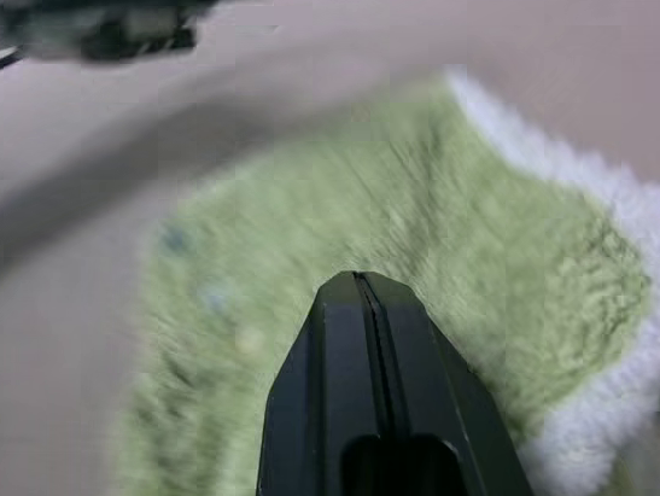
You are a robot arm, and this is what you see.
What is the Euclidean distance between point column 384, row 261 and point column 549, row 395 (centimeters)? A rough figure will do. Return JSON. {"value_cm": 5}
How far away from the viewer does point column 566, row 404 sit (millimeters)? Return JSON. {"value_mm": 79}
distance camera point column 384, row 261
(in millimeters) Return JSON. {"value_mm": 114}
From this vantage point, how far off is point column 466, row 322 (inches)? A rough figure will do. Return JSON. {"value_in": 4}
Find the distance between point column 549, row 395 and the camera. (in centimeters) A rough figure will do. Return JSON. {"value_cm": 8}
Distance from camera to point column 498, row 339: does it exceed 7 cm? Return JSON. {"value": true}
